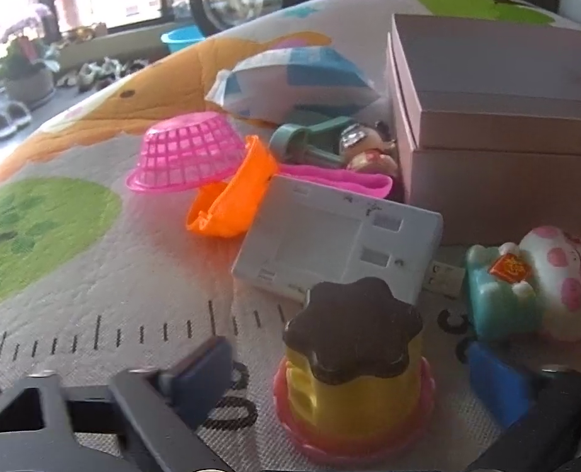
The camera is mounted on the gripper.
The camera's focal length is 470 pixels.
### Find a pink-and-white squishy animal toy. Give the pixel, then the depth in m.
(555, 282), 0.152 m

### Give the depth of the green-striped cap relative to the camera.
Green-striped cap not visible.

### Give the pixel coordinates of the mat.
(31, 318)

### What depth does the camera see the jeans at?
No jeans in view.

